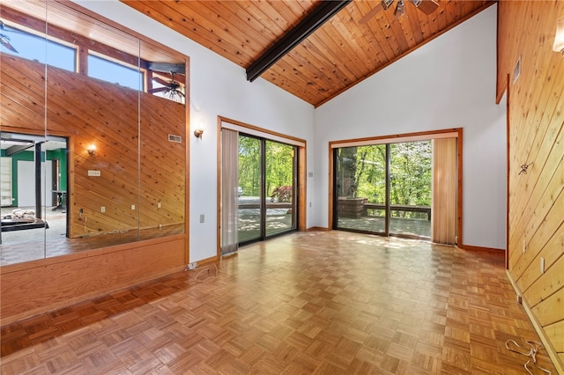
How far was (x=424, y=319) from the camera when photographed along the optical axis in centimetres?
230

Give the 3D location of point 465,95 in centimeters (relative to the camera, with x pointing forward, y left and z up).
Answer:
(477, -343, 172)

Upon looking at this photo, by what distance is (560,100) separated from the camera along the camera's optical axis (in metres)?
1.80

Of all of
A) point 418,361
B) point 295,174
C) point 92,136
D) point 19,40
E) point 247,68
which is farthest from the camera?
point 295,174

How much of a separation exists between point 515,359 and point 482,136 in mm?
4070

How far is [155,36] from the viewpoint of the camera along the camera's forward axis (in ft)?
10.8

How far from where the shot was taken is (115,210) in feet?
10.3

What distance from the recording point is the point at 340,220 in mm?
6453

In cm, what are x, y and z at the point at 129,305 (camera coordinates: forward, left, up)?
(259, 155, -119)

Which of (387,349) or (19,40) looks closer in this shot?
(387,349)

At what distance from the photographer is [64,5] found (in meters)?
2.57

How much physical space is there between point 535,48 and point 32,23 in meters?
4.79

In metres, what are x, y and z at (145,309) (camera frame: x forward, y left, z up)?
(2.50, 1.33, -1.19)

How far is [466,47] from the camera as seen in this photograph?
477 cm

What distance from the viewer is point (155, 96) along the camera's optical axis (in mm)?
3418

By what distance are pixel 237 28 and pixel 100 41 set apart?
5.58 feet

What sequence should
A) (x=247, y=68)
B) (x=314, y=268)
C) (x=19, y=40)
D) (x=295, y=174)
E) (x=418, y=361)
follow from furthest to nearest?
(x=295, y=174) > (x=247, y=68) > (x=314, y=268) > (x=19, y=40) > (x=418, y=361)

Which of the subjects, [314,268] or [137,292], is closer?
[137,292]

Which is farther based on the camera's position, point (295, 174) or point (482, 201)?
point (295, 174)

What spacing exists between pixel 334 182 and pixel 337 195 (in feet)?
1.14

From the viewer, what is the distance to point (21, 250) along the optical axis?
2379 mm

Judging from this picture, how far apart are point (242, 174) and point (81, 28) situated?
9.81 ft

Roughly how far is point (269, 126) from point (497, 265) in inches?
176
